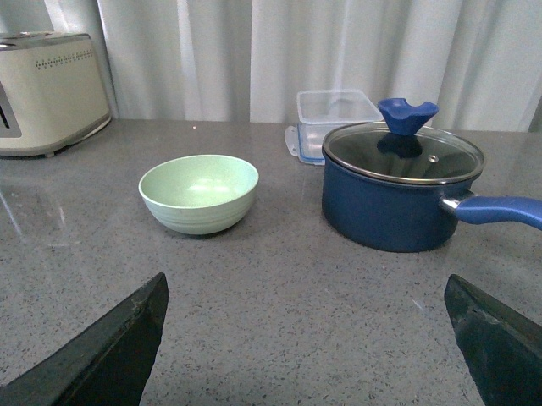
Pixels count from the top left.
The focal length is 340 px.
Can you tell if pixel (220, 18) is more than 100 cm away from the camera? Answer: No
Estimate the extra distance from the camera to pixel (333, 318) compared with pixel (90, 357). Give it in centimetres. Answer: 21.2 cm
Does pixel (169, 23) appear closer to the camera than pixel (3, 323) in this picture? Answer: No
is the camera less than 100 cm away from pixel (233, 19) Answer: Yes
